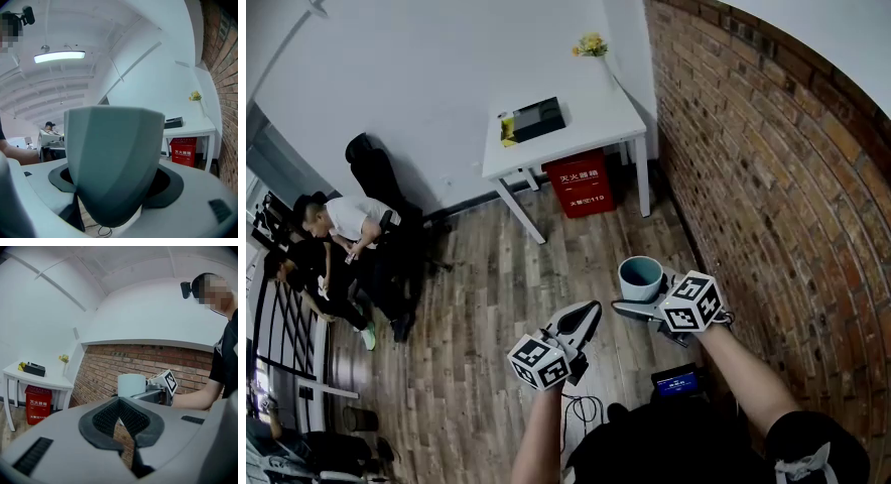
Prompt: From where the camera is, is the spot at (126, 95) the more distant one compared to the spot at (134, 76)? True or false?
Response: True.

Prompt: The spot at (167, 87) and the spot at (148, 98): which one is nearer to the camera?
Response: The spot at (167, 87).

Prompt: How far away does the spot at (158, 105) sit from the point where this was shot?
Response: 1.28 metres.

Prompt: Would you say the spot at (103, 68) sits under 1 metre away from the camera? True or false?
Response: False.

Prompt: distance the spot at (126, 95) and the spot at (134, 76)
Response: 0.52 metres.

